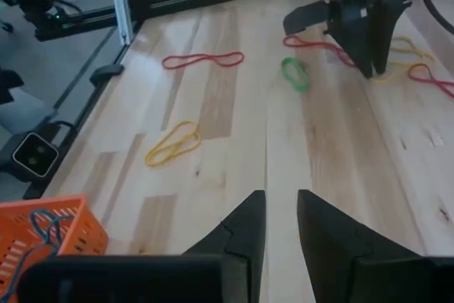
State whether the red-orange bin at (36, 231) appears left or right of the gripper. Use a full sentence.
Relative to the end effector, the red-orange bin at (36, 231) falls on the left.
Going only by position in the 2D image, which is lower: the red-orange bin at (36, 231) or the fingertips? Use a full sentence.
The red-orange bin at (36, 231) is lower in the 2D image.
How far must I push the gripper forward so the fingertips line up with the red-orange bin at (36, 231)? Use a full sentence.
Projected onto the approach axis, the distance from the fingertips to the red-orange bin at (36, 231) comes to 12.4 cm.
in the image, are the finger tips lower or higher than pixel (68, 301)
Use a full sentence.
The finger tips are higher in the image.
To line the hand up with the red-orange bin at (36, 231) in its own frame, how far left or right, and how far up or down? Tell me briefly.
The gripper should go 22.5 cm left and 10.8 cm down.
